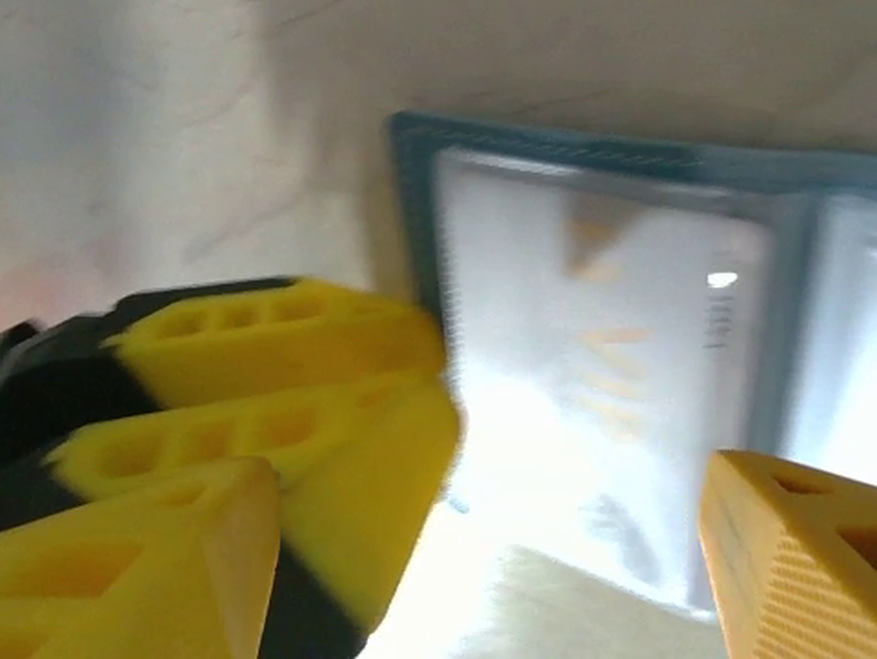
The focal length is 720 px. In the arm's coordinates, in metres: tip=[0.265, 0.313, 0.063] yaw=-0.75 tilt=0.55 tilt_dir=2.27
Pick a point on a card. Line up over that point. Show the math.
Card: at (623, 332)
Spot straight below the gripper: (602, 351)
Gap right in the image ≈ 0.003 m
Gap up in the image ≈ 0.006 m
Image right, in the arm's axes = (cos(yaw), sin(yaw)) = (cos(-0.75), sin(-0.75)) = (0.732, -0.682)
Image up, in the arm's axes = (-sin(yaw), cos(yaw)) = (0.682, 0.732)
Move = gap right · image right + gap up · image up = 0.003 · (0.732, -0.682) + 0.006 · (0.682, 0.732) = (0.006, 0.002) m
New position = tip + move = (0.265, 0.313) + (0.006, 0.002) = (0.271, 0.315) m
Distance to move = √(0.006² + 0.002²) = 0.006 m
Lined up to begin with (within 0.02 m)? 0.006 < 0.02, so yes
